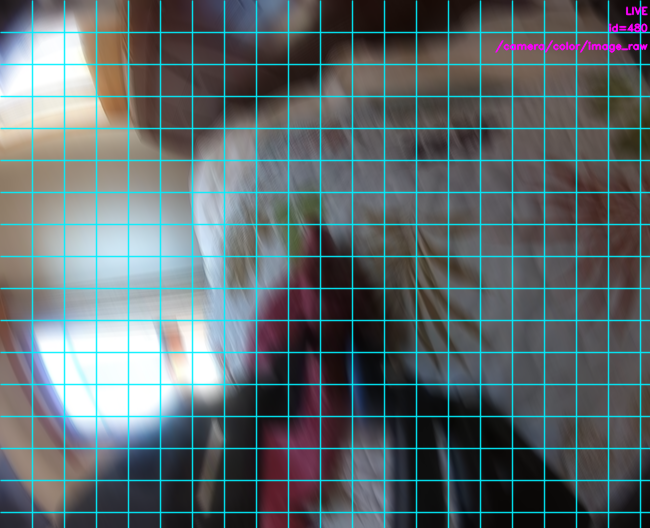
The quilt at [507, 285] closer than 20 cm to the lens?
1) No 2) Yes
2
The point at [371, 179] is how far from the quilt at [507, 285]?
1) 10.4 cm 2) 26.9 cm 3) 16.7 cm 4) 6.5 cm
1
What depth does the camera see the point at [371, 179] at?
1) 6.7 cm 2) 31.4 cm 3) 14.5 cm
3
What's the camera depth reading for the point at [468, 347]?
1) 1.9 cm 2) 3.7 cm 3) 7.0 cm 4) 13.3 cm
3
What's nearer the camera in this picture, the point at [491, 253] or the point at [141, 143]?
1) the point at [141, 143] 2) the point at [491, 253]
2
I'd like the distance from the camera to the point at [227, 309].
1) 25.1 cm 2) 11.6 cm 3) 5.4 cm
1
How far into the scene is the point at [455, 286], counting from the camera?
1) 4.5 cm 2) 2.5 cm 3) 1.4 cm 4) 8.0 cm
4
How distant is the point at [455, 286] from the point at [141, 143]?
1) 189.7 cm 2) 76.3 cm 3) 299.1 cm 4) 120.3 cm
1
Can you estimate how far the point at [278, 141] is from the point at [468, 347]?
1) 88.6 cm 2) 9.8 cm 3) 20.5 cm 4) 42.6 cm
4
